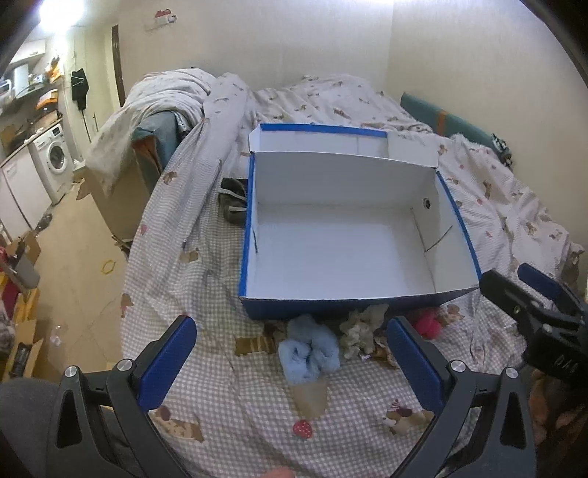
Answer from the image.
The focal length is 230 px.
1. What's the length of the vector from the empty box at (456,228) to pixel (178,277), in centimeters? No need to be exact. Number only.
47
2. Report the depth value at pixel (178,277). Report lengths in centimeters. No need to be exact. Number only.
35
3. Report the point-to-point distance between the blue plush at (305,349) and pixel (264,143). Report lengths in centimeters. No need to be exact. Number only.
47
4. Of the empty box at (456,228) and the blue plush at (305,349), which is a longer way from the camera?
empty box
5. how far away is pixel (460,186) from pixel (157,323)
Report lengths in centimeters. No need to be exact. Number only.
94
